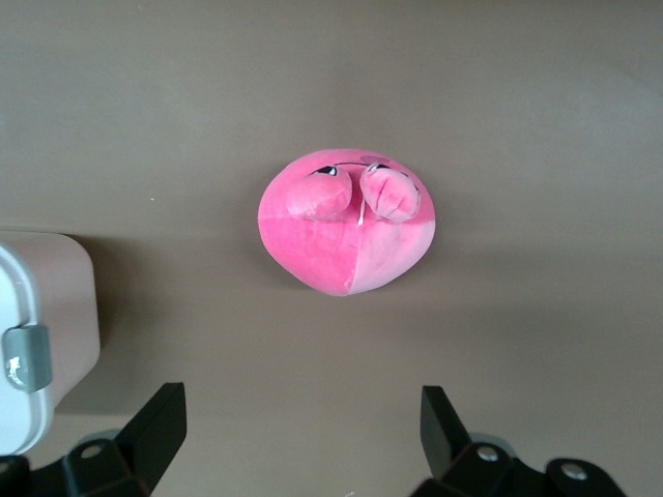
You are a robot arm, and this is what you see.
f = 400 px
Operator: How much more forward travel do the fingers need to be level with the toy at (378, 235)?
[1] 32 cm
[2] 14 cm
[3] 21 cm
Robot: 3
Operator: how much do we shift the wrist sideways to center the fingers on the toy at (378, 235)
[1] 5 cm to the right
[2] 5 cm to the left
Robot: 1
